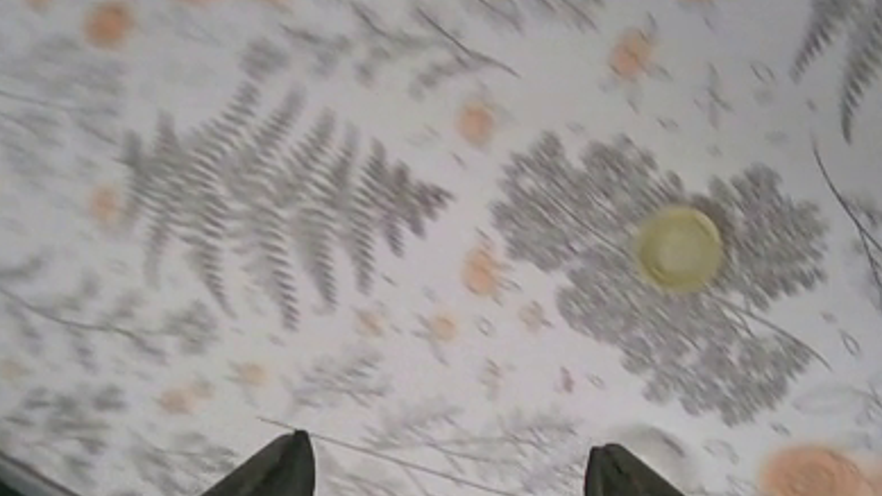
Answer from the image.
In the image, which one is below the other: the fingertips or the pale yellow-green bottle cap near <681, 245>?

the fingertips

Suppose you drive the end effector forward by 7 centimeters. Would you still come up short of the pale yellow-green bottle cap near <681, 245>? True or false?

true

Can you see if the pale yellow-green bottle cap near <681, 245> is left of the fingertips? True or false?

false

